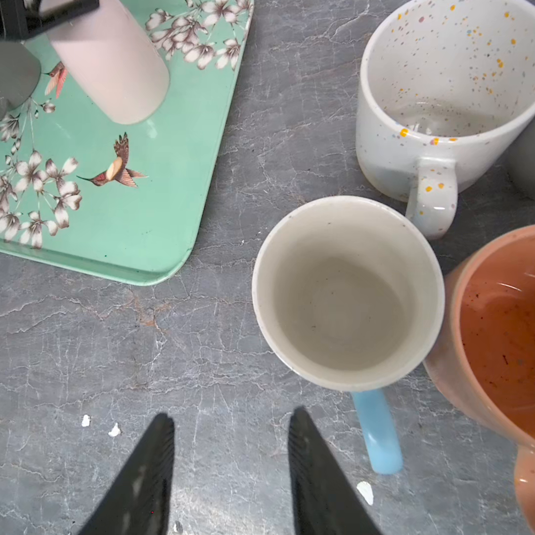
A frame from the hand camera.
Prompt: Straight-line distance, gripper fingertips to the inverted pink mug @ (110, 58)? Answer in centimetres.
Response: 28.7

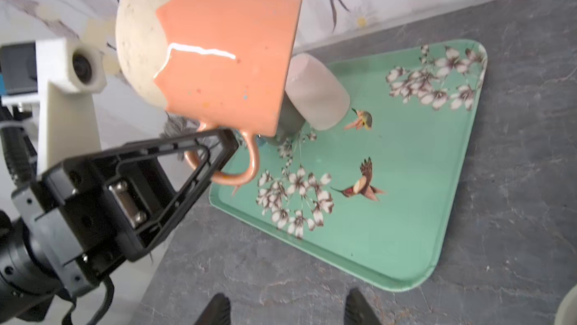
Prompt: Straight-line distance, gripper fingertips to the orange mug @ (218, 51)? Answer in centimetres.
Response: 11.3

